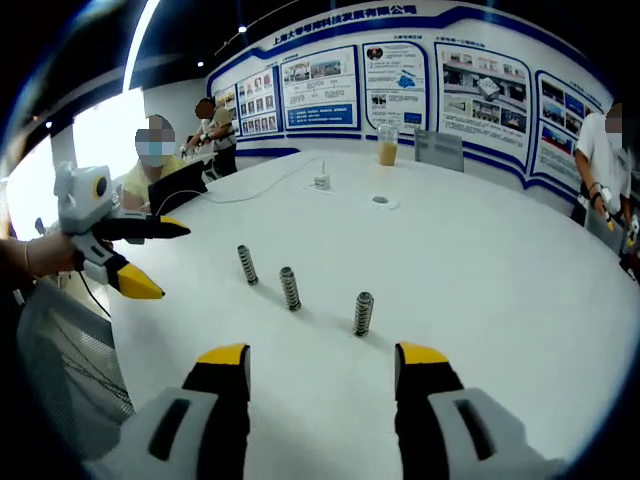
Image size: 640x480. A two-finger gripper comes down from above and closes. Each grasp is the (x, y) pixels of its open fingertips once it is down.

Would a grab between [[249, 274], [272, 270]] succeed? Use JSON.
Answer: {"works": false, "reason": "misses"}

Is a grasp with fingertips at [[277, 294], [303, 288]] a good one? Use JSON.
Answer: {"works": true}

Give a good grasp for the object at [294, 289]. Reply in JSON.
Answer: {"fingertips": [[273, 294], [306, 287]]}

